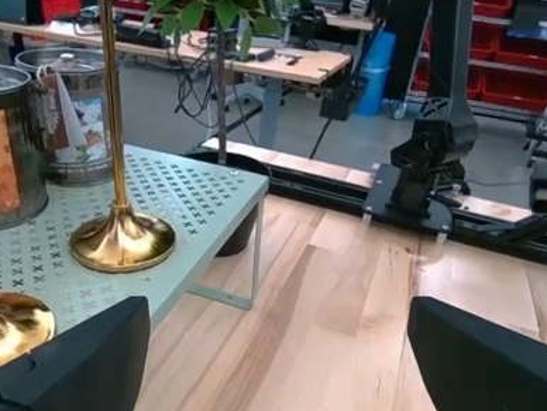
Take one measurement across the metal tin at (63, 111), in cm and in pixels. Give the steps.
Real size: about 10.4 cm
Edge pixels: (58, 48), (70, 183)
Size in the image = sqrt((70 - 58)^2 + (183 - 48)^2) = 136 px
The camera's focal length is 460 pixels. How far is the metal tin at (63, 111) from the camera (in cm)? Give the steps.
Depth = focal length * real size / size in the image = 460 * 10.4 / 136 = 35.2 cm
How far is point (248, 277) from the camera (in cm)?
54.1
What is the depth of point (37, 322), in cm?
22.2
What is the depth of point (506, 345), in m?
0.08
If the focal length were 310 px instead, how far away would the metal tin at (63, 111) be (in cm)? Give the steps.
Depth = focal length * real size / size in the image = 310 * 10.4 / 136 = 23.7 cm
